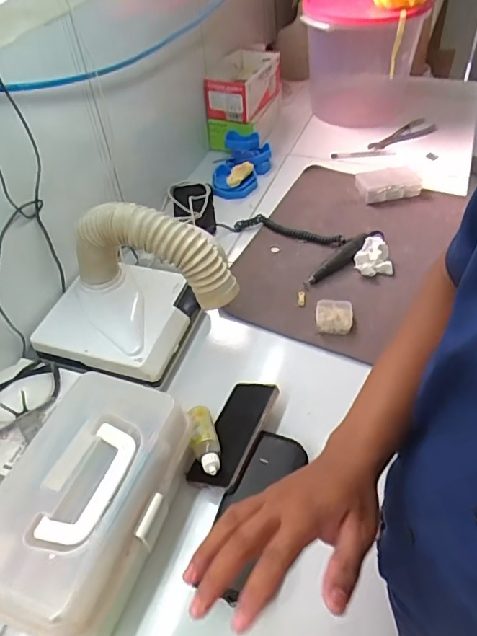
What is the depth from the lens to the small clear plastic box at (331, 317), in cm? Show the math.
Edge pixels: (315, 318), (353, 318)
True span across the view ≈ 6.2 cm
Span in the image = 353 - 315 = 38 px
Focal length ≈ 490 px
Distance from the camera = focal length * true span / span in the image = 490 * 6.2 / 38 = 79.9 cm
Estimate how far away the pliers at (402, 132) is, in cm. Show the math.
Edge pixels: (367, 148), (435, 125)
True span across the view ≈ 17.1 cm
Span in the image = sqrt((435 - 367)^2 + (148 - 125)^2) = 72 px
Distance from the camera = focal length * true span / span in the image = 490 * 17.1 / 72 = 116.4 cm
